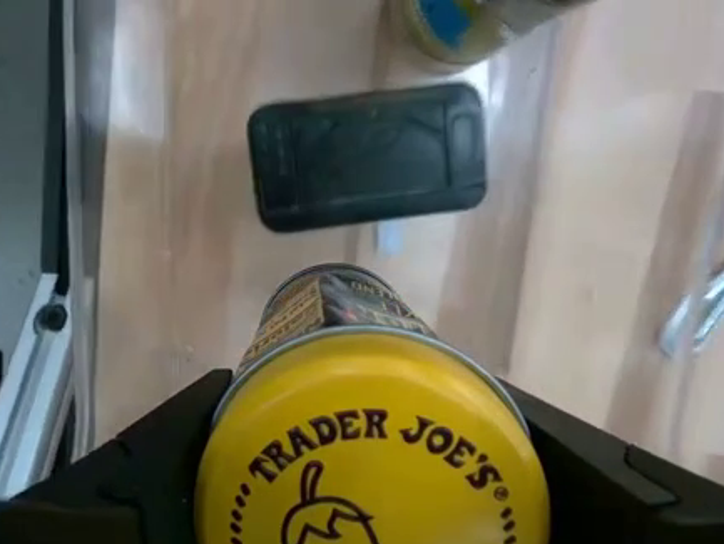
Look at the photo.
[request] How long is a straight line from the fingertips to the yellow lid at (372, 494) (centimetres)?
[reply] 4.1
